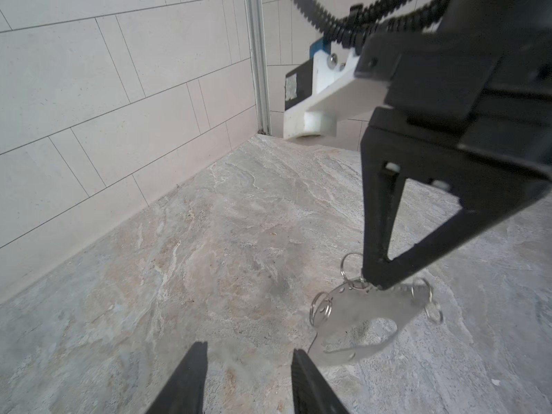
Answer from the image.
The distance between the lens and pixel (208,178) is 58.8 cm.
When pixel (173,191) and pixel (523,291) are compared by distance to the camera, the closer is pixel (523,291).
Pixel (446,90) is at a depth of 8.0 cm.
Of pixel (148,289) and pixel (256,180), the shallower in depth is pixel (148,289).
